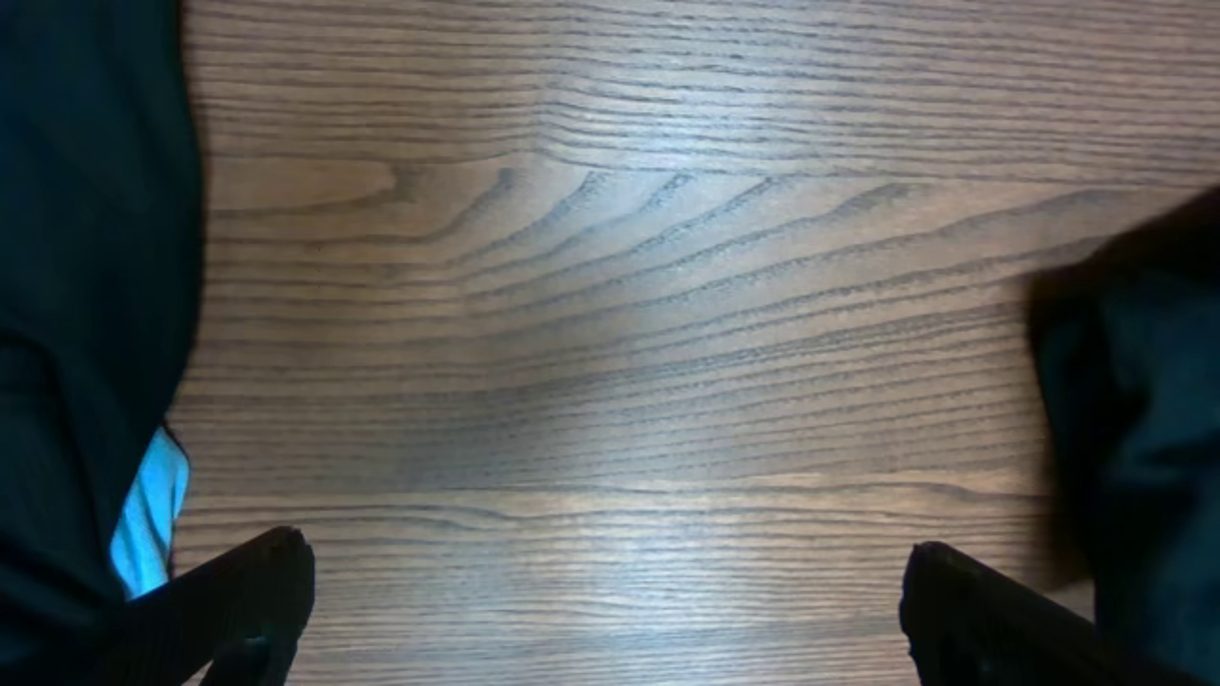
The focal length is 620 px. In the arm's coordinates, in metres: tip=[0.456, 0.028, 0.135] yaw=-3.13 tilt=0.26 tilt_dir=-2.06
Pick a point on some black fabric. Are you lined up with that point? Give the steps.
Black fabric: at (100, 159)
Going straight down, the gripper lands at: (562, 349)
Offset right in the picture: about -0.139 m
Offset up in the picture: about 0.066 m
Picture right, in the arm's axes = (cos(yaw), sin(yaw)) = (cos(-3.13), sin(-3.13)) = (-1.000, -0.012)
Picture up, in the arm's axes = (-sin(yaw), cos(yaw)) = (0.012, -1.000)
Move = offset right * picture right + offset up * picture up = -0.139 * (-1.000, -0.012) + 0.066 * (0.012, -1.000) = (0.140, -0.064) m
New position = tip + move = (0.456, 0.028) + (0.140, -0.064) = (0.596, -0.036) m
Length of the move = sqrt(0.140^2 + (-0.064)^2) = 0.154 m
Lined up (within 0.02 m)? 0.154 >= 0.02, so no
